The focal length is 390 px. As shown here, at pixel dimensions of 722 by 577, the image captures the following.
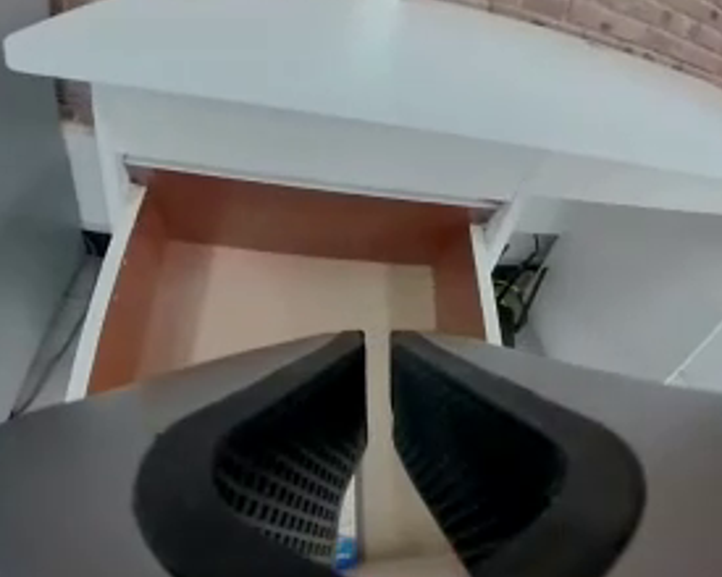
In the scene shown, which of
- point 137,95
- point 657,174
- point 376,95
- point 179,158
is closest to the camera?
point 376,95

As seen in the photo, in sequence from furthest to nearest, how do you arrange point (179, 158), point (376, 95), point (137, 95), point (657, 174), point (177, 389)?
point (657, 174) → point (179, 158) → point (137, 95) → point (376, 95) → point (177, 389)

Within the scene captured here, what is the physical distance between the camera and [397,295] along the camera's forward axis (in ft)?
1.354

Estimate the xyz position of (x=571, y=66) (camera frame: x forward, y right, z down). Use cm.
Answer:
(39.0, 26.1, -25.5)

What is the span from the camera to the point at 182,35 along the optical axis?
0.662 feet

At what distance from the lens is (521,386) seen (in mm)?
83

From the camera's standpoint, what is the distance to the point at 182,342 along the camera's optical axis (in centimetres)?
36.4

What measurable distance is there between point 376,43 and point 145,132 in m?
0.186

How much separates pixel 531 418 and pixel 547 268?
1.094 m

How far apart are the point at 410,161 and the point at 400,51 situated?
93 millimetres

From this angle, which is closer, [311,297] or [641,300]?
[311,297]

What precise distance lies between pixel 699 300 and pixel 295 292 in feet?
2.272

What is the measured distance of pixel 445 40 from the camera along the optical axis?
0.326 m

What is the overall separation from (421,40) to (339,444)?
1.084ft

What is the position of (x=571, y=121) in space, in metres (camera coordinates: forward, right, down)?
(0.224, 0.140, -0.102)

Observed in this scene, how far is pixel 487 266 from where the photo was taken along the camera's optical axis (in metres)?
0.331

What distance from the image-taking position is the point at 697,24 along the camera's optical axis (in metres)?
0.667

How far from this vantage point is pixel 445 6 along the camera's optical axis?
55.3cm

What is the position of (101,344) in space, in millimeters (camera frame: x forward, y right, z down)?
(262, -176, 48)

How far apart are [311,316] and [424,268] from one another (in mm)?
127

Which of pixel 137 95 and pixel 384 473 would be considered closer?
pixel 137 95

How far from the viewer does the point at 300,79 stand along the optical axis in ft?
0.608
